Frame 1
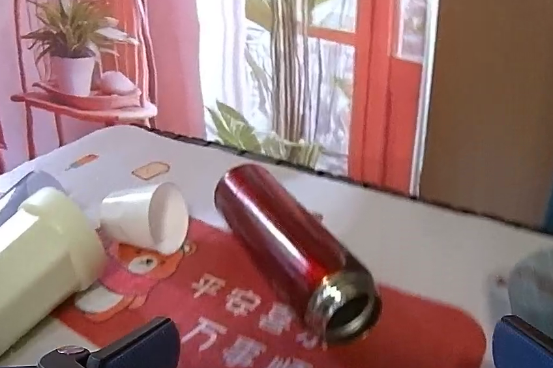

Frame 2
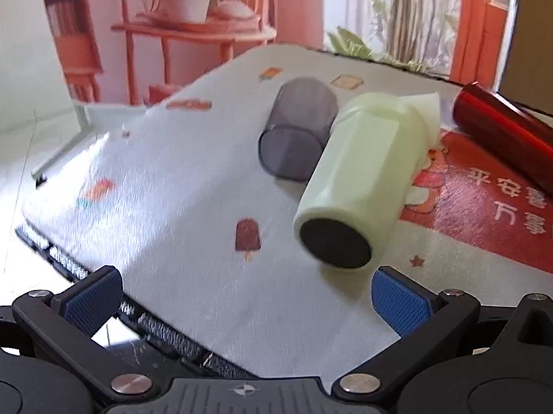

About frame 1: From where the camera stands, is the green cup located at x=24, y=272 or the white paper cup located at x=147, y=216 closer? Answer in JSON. {"result": "green cup"}
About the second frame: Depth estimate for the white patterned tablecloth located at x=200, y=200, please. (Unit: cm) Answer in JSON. {"result_cm": 37.1}
